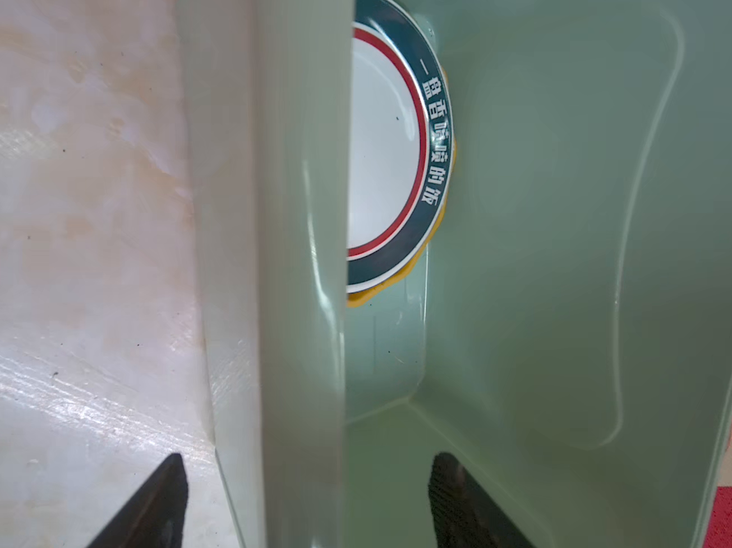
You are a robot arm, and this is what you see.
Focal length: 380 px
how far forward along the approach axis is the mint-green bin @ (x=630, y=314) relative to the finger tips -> about 114mm
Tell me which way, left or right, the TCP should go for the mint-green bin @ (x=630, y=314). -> right
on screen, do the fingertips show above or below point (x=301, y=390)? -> below
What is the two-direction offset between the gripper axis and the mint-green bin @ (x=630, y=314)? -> 185mm to the right, 36mm down
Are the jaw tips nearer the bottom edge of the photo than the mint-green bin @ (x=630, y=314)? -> yes
